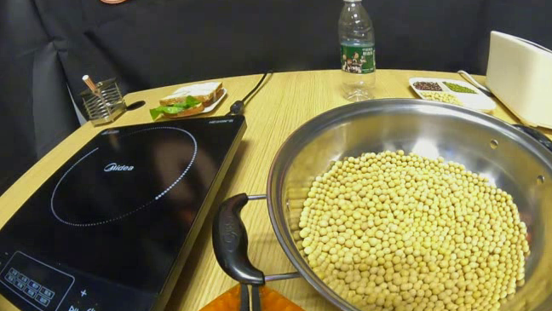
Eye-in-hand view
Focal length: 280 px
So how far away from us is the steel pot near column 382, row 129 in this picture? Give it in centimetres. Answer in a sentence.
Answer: It's 28.8 centimetres away.
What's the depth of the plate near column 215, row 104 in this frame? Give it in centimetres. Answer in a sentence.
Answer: The camera is 49.7 centimetres from the plate near column 215, row 104.
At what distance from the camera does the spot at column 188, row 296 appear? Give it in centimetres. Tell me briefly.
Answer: Somewhere near 18.3 centimetres.
